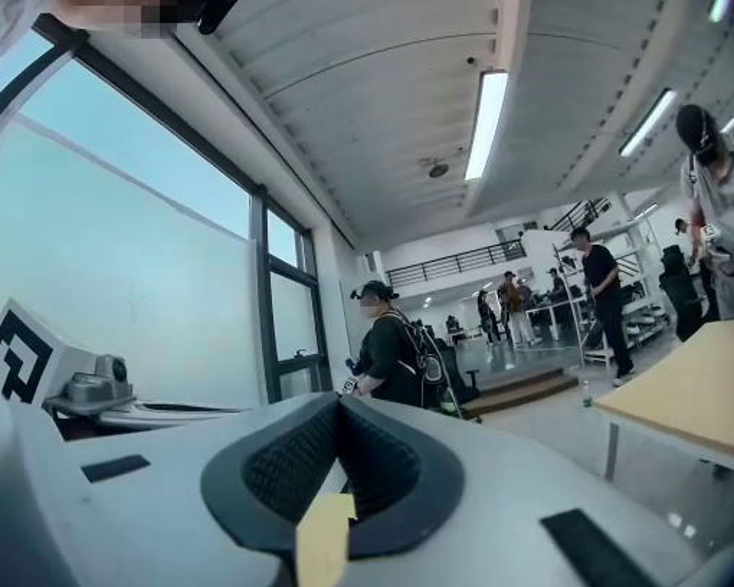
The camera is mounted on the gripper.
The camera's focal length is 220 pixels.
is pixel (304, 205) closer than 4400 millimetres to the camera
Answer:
Yes.
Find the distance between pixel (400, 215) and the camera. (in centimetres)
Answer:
Around 320.2 centimetres.
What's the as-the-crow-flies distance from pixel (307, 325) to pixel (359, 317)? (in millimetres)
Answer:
Looks like 528 millimetres.
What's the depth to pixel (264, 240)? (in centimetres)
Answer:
That's 152.6 centimetres.
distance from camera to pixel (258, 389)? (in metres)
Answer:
Roughly 1.251 metres.
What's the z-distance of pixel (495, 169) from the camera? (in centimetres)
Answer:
Looks like 242.6 centimetres.
